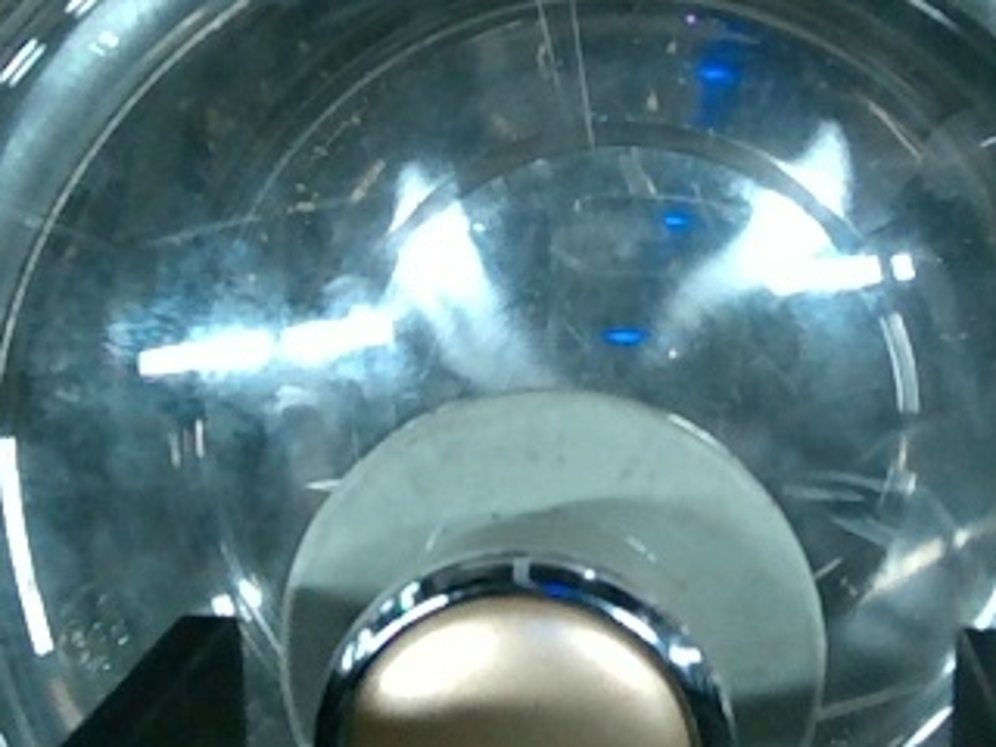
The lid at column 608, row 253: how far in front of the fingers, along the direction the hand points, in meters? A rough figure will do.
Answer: About 0.04 m along the axis.
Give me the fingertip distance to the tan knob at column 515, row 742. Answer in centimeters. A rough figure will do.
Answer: It measures 4 cm.
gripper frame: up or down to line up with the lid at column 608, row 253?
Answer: Shift up.
